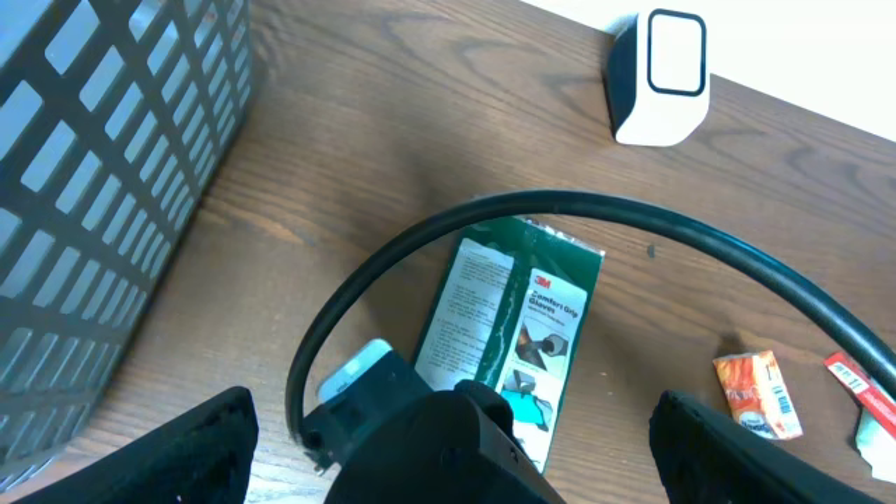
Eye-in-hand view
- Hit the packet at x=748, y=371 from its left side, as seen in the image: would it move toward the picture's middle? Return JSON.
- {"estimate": "no"}
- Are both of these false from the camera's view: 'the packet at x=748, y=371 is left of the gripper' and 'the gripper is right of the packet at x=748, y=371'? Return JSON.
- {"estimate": "yes"}
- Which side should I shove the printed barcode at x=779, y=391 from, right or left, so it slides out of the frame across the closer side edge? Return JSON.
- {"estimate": "left"}
